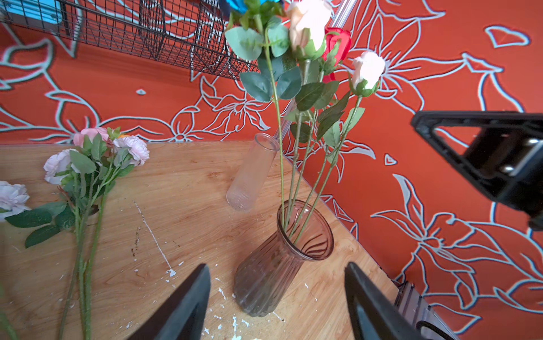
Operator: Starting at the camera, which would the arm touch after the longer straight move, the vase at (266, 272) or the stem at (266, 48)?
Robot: the vase
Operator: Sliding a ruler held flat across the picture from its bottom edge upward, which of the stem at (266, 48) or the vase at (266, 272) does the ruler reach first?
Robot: the vase
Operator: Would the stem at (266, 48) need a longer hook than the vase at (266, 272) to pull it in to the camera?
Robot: no
